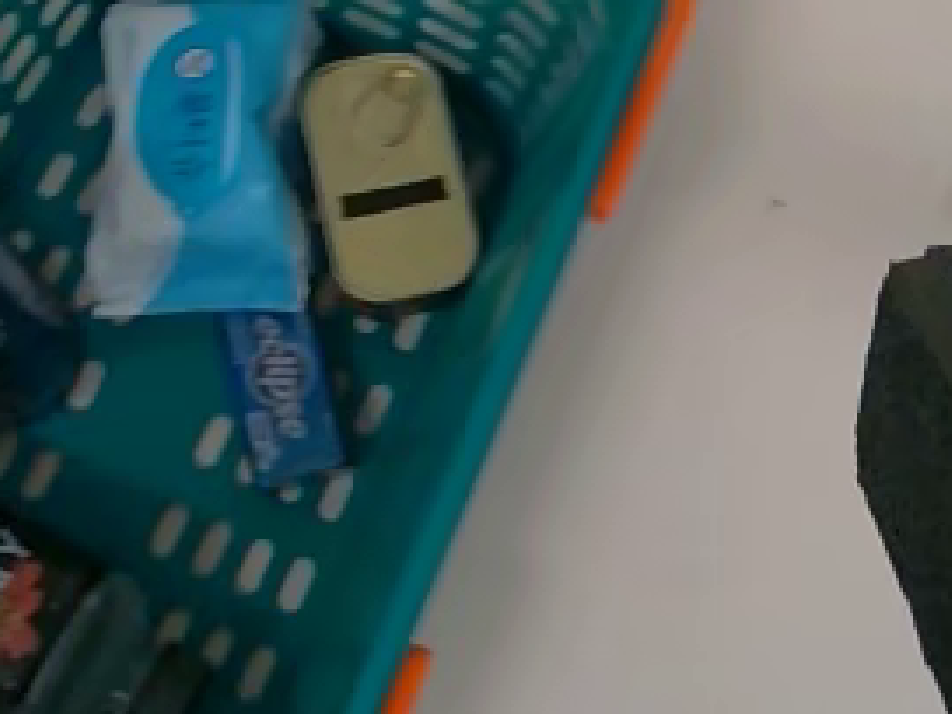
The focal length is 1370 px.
Q: I'm curious how wide the gold-lidded tin seen at 393,176 is. A rough figure will do.
A: 61 millimeters
Q: Give an estimate of the distance between the gold-lidded tin seen at 393,176 and the blue packet seen at 194,148. A rough figure will do.
A: 78 millimeters
Q: What is the true length of the gold-lidded tin seen at 393,176, not its size in pixels? A rough figure will do.
A: 103 millimeters
Q: So how far away from us is the gold-lidded tin seen at 393,176 in this picture? A rough figure will do.
A: 540 millimeters
